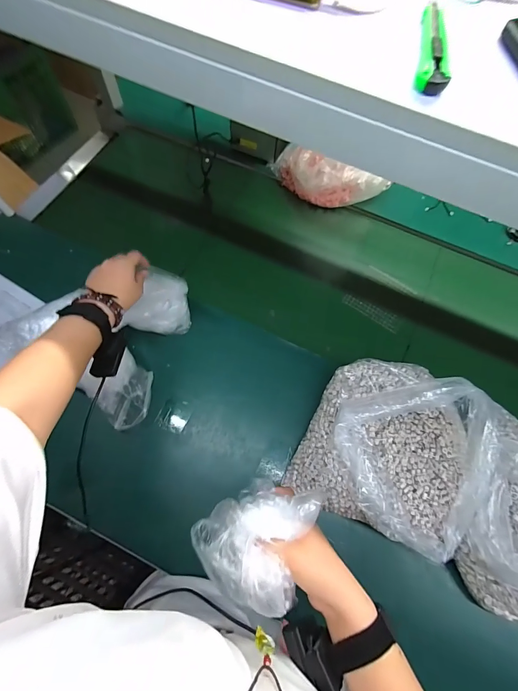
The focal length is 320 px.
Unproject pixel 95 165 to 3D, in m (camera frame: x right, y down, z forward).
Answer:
(-0.464, -0.510, 0.913)

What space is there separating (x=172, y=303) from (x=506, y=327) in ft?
4.262

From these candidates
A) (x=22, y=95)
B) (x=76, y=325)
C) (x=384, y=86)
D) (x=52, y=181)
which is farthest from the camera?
(x=22, y=95)

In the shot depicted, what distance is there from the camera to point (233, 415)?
595mm

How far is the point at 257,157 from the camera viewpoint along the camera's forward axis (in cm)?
82.1

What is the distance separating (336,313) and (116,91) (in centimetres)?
81.2

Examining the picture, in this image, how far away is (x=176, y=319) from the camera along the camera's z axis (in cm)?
60.0

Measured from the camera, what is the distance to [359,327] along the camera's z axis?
0.654 metres

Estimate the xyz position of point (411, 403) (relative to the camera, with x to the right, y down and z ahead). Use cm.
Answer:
(21.2, 8.0, 44.7)

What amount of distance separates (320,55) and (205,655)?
455 millimetres

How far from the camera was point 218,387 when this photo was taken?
61.4 cm

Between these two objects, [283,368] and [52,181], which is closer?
[283,368]

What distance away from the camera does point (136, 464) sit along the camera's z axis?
54.6 centimetres

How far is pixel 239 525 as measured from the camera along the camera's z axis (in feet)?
1.060

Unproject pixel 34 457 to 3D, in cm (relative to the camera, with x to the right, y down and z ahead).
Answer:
(-18.9, 9.5, 27.2)

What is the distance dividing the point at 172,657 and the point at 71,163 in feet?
3.525

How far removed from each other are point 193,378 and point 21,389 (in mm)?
336

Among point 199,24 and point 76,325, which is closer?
point 199,24

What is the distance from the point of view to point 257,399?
613 millimetres

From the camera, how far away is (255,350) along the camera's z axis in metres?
0.643

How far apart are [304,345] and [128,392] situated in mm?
339

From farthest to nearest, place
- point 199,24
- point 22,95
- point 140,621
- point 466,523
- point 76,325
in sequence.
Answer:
1. point 22,95
2. point 466,523
3. point 76,325
4. point 199,24
5. point 140,621

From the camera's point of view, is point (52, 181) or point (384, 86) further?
point (52, 181)
